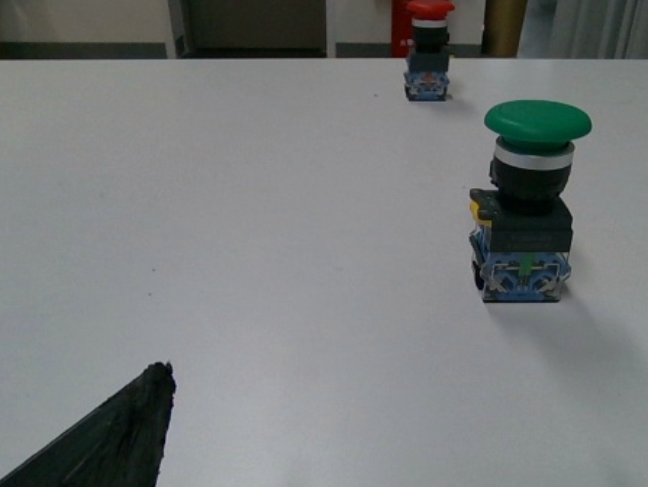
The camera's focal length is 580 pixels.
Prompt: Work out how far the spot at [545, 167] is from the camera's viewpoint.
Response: 205 millimetres

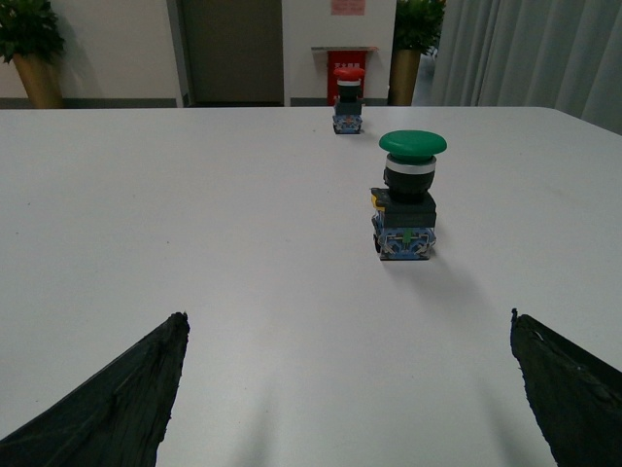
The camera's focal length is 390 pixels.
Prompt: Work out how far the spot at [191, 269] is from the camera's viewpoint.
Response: 254 millimetres

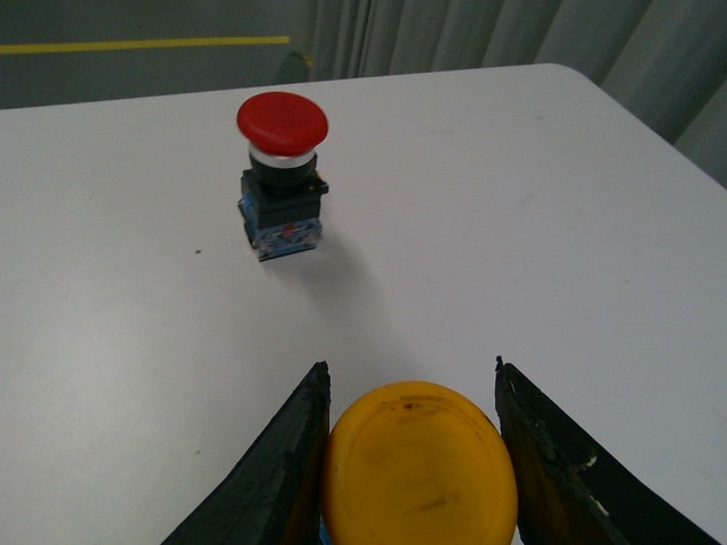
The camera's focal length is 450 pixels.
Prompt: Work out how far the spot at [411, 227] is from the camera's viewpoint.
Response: 273 millimetres

